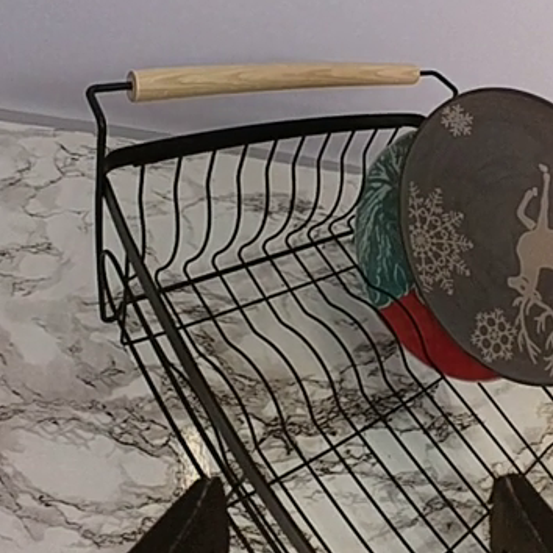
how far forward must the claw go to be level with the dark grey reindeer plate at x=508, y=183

Approx. 27.3 cm.

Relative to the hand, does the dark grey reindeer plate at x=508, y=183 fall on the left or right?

Right.

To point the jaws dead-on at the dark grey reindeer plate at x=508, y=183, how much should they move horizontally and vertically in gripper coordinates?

10.5 cm right / 2.8 cm down.

